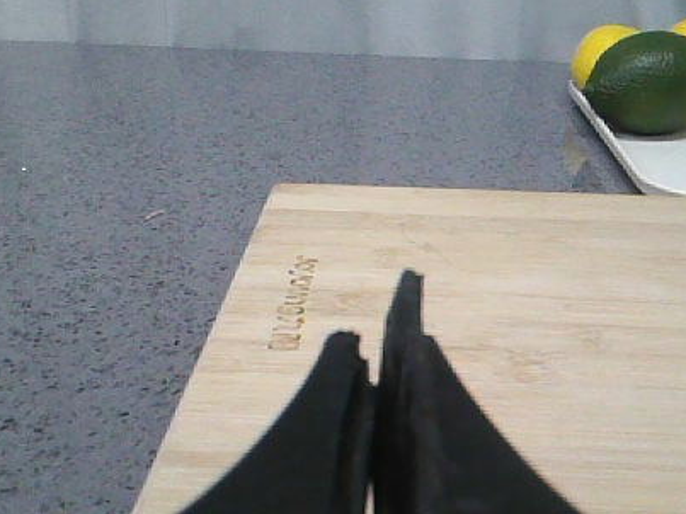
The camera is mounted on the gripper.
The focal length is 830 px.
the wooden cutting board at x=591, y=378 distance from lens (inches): 10
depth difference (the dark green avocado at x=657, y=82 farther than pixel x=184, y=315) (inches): 7
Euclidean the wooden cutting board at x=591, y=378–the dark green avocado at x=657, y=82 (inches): 12
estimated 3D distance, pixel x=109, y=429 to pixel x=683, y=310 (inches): 8
